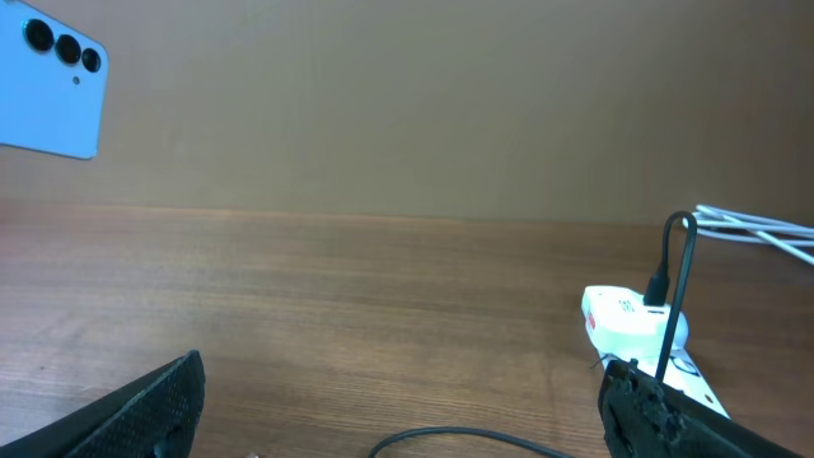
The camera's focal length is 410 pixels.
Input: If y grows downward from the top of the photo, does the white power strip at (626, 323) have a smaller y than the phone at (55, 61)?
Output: no
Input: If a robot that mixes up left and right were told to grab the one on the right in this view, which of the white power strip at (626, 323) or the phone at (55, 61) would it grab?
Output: the phone
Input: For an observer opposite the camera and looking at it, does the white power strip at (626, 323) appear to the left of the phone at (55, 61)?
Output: yes
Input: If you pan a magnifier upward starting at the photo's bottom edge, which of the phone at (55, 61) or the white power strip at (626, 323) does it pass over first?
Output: the white power strip
